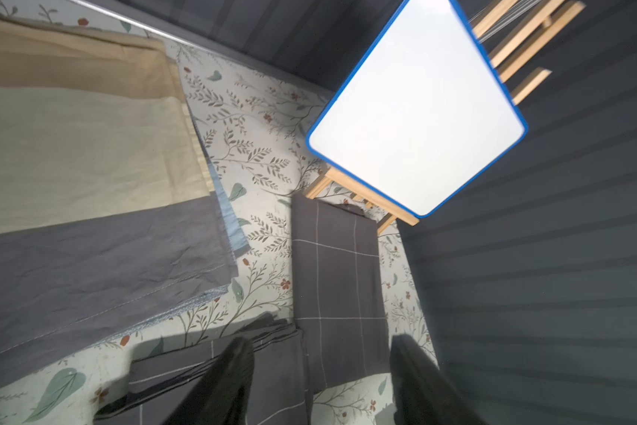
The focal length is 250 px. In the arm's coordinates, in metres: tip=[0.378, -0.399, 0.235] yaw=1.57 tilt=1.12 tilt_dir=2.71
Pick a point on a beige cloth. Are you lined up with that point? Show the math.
Beige cloth: pixel (77, 137)
Going straight down, the gripper lands at: (170, 348)
Offset right in the image ≈ -0.121 m
Offset up in the image ≈ 0.154 m
Image right, in the arm's axes = (cos(yaw), sin(yaw)) = (cos(1.57), sin(1.57)) = (0.001, 1.000)
Image up, in the arm's axes = (-sin(yaw), cos(yaw)) = (-1.000, 0.001)
Move = offset right × image right + offset up × image up = -0.121 × (0.001, 1.000) + 0.154 × (-1.000, 0.001) = (-0.154, -0.121) m
Goal = tip + move = (0.378, -0.399) + (-0.154, -0.121) = (0.224, -0.520) m
Length of the move = √((-0.154)² + (-0.121)²) = 0.196 m
Lined up (within 0.02 m)? 0.196 ≥ 0.02, so no
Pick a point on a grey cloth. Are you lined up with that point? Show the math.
Grey cloth: pixel (77, 272)
Going straight down, the gripper lands at: (170, 348)
Offset right in the image ≈ -0.086 m
Offset up in the image ≈ 0.049 m
Image right, in the arm's axes = (cos(yaw), sin(yaw)) = (cos(1.57), sin(1.57)) = (0.001, 1.000)
Image up, in the arm's axes = (-sin(yaw), cos(yaw)) = (-1.000, 0.001)
Move = offset right × image right + offset up × image up = -0.086 × (0.001, 1.000) + 0.049 × (-1.000, 0.001) = (-0.049, -0.086) m
Goal = tip + move = (0.378, -0.399) + (-0.049, -0.086) = (0.329, -0.485) m
Length of the move = √((-0.049)² + (-0.086)²) = 0.099 m
Lined up (within 0.02 m)? 0.099 ≥ 0.02, so no
